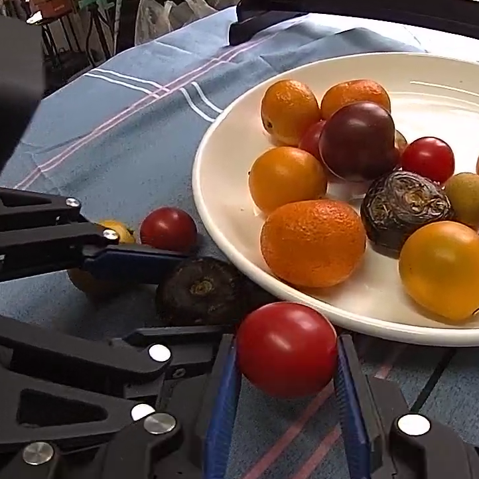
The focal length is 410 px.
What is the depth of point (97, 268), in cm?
16.5
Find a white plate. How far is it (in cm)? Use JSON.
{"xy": [468, 105], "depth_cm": 27.5}
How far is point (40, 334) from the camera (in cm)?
10.7
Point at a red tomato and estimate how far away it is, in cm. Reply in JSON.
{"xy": [286, 344], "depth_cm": 10.8}
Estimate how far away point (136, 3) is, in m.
1.461
